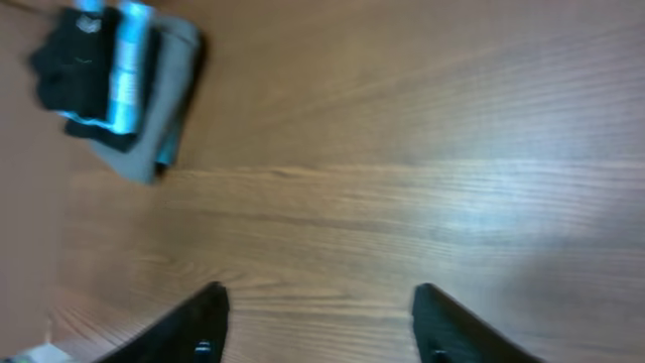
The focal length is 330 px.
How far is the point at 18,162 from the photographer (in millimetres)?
776

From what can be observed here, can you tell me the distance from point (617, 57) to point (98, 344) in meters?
0.969

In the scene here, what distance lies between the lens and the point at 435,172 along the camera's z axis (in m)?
0.372

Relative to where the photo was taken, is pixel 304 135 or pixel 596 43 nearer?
pixel 596 43

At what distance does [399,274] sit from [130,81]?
20.48 inches

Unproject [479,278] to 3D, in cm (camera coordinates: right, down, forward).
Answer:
(16.5, 10.2, 33.7)

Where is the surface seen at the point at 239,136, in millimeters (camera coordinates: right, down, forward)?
(-133, -72, 542)

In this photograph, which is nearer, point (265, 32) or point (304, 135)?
point (304, 135)

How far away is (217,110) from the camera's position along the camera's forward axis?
57.8 cm

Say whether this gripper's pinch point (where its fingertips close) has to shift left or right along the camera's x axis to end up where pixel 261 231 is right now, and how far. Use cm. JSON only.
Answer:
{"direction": "left", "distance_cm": 8.7}

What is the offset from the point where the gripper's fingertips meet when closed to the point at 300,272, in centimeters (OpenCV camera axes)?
(-2.6, 9.3, 35.6)

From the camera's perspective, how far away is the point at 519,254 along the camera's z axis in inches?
12.62

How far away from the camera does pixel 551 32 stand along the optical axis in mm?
327

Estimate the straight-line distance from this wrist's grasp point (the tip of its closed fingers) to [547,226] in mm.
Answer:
309

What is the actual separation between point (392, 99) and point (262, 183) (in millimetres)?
228

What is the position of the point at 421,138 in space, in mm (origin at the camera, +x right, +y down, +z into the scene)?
(120, -49, 384)

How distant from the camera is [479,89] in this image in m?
0.357

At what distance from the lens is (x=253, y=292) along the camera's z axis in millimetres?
489

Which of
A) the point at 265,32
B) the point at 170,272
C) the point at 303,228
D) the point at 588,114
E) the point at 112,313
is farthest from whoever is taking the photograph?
the point at 112,313

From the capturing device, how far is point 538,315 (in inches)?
12.09

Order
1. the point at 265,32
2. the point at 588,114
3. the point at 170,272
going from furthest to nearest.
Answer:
the point at 170,272 > the point at 265,32 > the point at 588,114

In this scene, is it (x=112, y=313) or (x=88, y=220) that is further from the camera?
(x=88, y=220)

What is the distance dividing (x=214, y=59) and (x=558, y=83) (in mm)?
528

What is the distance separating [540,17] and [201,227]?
0.551 m

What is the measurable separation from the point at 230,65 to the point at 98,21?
206 mm

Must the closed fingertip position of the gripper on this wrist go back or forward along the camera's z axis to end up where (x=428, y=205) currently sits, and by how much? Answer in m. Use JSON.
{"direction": "forward", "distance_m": 0.277}

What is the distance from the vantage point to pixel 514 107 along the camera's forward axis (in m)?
0.338
